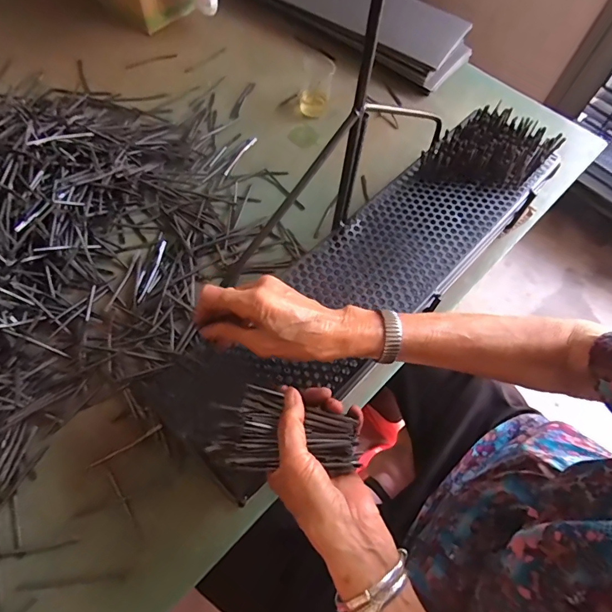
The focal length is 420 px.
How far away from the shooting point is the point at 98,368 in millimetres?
492

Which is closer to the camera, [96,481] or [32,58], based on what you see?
[96,481]

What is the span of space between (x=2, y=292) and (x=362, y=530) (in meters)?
0.463

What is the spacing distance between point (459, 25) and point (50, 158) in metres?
0.749

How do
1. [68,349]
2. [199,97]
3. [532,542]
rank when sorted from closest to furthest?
[532,542], [68,349], [199,97]

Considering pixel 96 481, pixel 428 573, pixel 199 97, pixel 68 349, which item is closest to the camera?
pixel 428 573

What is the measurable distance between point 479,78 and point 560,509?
798mm

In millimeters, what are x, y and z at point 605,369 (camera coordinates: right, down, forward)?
(238, 51, 333)

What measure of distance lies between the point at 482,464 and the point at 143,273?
0.493 meters

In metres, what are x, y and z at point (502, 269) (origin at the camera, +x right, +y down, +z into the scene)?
(0.644, -0.121, 1.369)

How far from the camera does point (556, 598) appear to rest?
25.8 cm

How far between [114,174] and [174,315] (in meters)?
0.227

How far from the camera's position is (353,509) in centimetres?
31.1

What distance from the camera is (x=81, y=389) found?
0.485 meters

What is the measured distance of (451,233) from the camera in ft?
1.723

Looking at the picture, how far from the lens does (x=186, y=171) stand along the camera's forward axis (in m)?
0.643

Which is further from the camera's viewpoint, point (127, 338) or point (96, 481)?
point (127, 338)

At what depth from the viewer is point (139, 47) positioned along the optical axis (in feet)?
2.531

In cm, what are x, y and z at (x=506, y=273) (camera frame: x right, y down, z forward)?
(65.5, -10.6, 136.6)

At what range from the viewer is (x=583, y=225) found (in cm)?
138.7

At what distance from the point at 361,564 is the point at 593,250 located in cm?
151.0

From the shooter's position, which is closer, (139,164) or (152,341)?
(152,341)

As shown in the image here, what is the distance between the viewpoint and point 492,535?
14.42 inches
